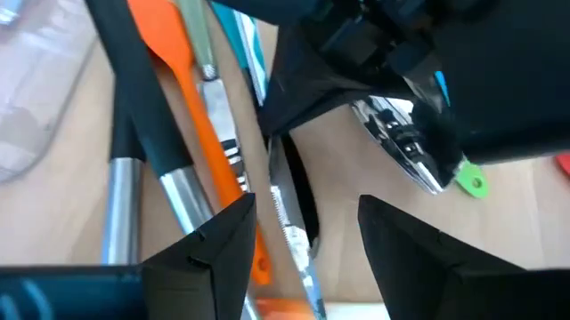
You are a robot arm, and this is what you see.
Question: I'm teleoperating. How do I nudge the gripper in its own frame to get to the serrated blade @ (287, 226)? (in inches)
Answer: 0.3 left, 1.5 down, 1.8 forward

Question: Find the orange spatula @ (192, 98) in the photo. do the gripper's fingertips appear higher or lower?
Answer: Lower.

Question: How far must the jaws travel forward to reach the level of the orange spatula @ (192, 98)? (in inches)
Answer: 3.6

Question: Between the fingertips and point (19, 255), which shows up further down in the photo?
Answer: Point (19, 255).

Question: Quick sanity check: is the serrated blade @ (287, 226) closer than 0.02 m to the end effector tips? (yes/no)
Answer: No.

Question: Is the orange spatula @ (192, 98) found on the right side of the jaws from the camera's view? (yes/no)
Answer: No.

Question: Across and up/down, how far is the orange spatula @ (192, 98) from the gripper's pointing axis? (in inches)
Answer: 2.7 left, 1.0 up

